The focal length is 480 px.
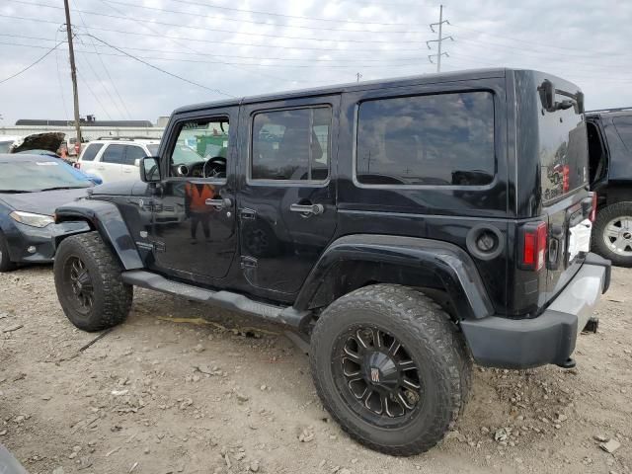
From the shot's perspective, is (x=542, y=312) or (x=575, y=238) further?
(x=575, y=238)

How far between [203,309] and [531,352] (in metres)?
3.25

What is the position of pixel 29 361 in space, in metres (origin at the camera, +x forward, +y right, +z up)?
(3.70, -2.21, -0.96)

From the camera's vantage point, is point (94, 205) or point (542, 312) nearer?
point (542, 312)

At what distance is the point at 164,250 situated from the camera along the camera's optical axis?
3.76 metres

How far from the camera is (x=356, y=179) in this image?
2639 mm

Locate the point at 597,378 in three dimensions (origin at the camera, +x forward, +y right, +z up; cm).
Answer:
(330, 194, -97)

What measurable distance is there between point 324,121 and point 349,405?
161cm

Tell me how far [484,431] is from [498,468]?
31cm

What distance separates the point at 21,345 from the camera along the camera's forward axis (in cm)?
399

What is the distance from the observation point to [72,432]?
2797 millimetres

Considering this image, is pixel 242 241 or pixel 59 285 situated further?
pixel 59 285

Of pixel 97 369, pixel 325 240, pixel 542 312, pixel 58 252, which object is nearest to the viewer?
pixel 542 312

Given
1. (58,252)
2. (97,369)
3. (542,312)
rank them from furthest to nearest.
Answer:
(58,252) > (97,369) > (542,312)

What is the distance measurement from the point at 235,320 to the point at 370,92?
2.57 meters

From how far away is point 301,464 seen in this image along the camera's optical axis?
2.51 metres

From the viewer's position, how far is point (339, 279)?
275 cm

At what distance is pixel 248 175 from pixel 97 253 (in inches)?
64.4

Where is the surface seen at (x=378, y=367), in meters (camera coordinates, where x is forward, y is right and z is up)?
(2.49, 0.33, -0.68)

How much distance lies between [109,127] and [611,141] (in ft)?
136

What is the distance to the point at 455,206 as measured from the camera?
231 centimetres

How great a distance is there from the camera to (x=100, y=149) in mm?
12289

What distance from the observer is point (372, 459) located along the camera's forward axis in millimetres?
2512
